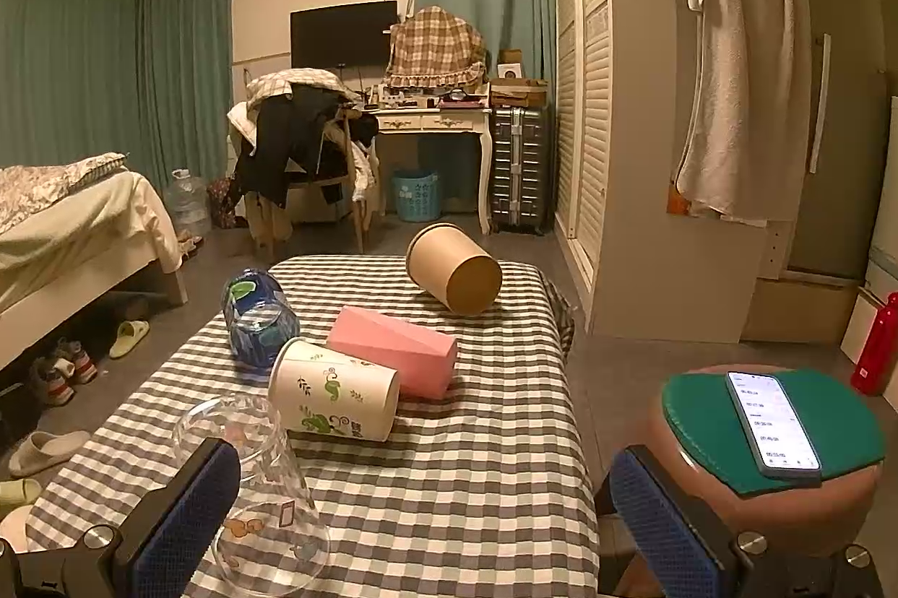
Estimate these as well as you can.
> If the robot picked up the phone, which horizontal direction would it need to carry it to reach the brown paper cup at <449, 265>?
left
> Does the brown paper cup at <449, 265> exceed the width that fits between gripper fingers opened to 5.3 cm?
Yes.
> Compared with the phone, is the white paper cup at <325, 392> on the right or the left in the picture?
left
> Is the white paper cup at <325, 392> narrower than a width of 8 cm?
Yes.
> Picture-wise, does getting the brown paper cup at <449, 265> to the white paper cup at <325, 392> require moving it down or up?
down
